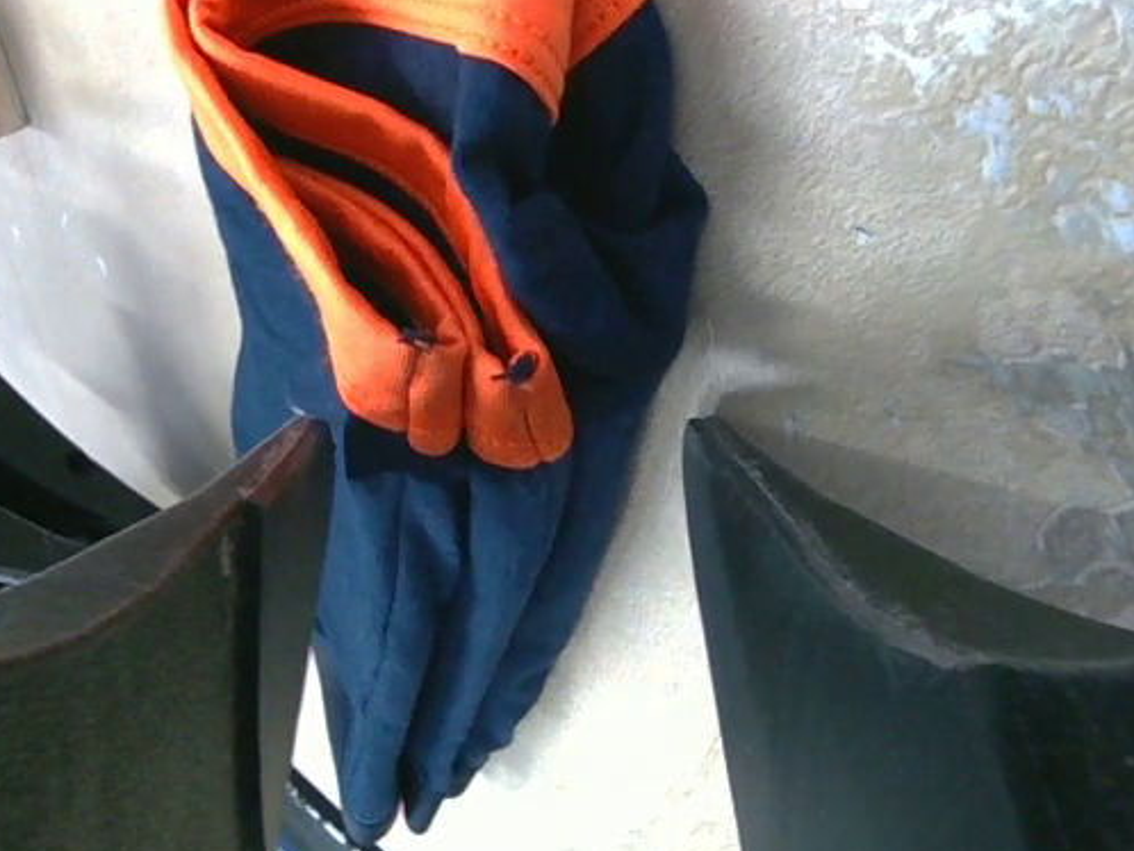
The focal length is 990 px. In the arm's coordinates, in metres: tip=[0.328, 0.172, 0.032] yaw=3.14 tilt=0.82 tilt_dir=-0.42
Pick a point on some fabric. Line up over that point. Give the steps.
Fabric: at (417, 23)
Spot straight below the gripper: (508, 435)
Offset right in the image ≈ -0.017 m
Offset up in the image ≈ 0.058 m
Image right, in the arm's axes = (cos(yaw), sin(yaw)) = (cos(3.14), sin(3.14)) = (-1.000, 0.002)
Image up, in the arm's axes = (-sin(yaw), cos(yaw)) = (-0.002, -1.000)
Move = offset right · image right + offset up · image up = -0.017 · (-1.000, 0.002) + 0.058 · (-0.002, -1.000) = (0.017, -0.058) m
Goal = tip + move = (0.328, 0.172) + (0.017, -0.058) = (0.345, 0.114) m
Distance to move = √(0.017² + (-0.058)²) = 0.060 m
Lined up to begin with (within 0.02 m)? 0.060 ≥ 0.02, so no
